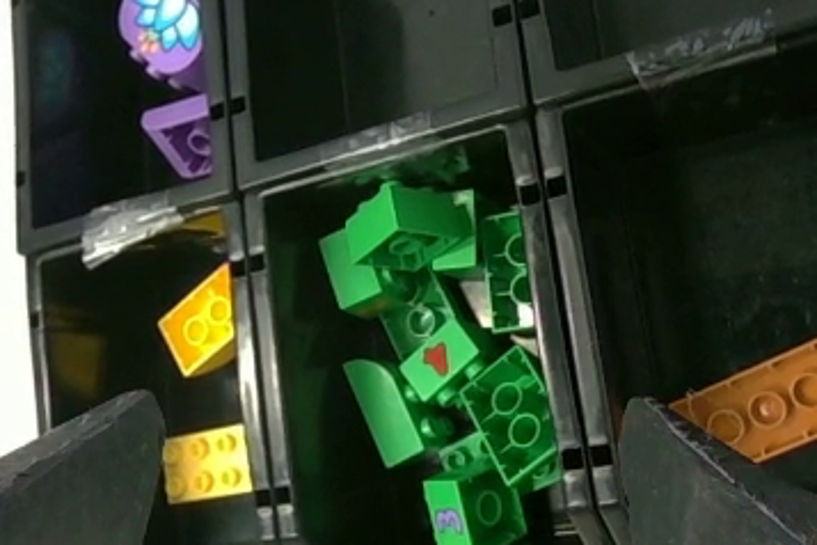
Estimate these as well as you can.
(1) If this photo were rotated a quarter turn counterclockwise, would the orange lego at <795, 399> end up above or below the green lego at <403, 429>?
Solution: above
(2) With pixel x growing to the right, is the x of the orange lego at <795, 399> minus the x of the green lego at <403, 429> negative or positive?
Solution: positive
